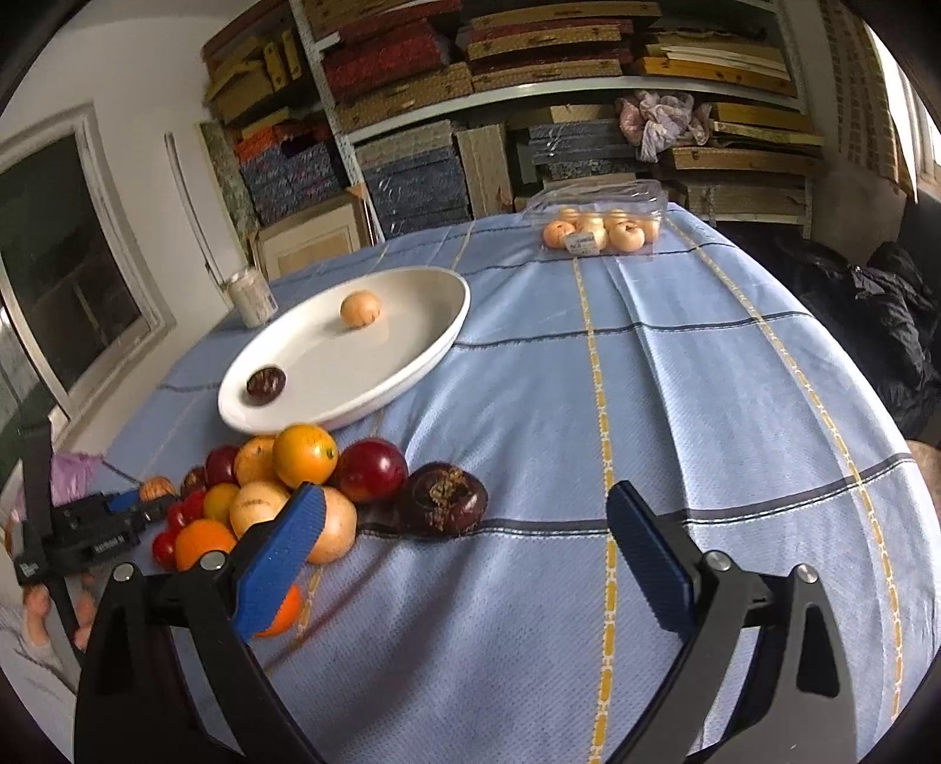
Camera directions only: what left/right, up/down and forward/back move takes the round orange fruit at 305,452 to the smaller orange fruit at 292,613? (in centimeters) left by 0.2 centimeters, down by 7.7 centimeters, back by 3.7 centimeters
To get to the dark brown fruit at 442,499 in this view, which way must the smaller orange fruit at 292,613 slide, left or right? right
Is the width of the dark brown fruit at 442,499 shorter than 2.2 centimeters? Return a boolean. false
